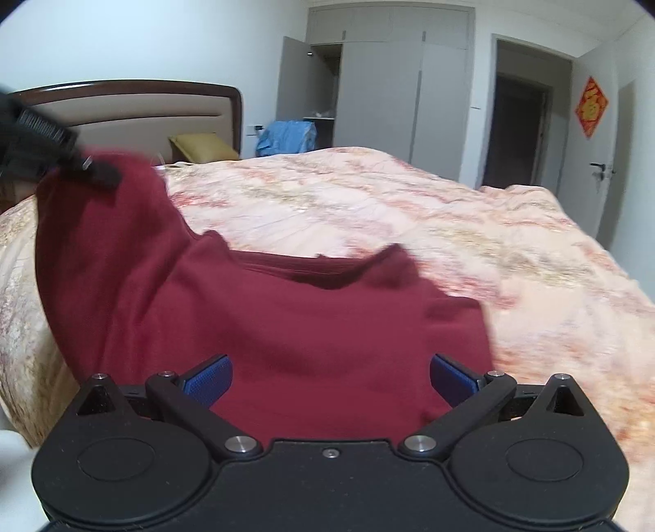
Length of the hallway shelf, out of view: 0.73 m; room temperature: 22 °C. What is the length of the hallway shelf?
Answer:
The hallway shelf is 0.73 m long.
In the actual world, the floral quilt at (470, 228) is how far from the headboard at (131, 107)?
Answer:
Approximately 1.8 metres.
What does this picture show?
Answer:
A black gripper is in front of a dark red garment on a bed, with another gripper holding up one end of it, in a bedroom with a wardrobe and an open door.
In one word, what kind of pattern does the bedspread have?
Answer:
Floral
Estimate the true distance between the spot at pixel (271, 111) and the maroon garment at (286, 326).
Answer:
The distance is about 2.9 metres.
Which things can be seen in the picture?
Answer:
Grippers, garment, bed, headboard, pillow, wardrobe, blue cloth, doors, red door decoration
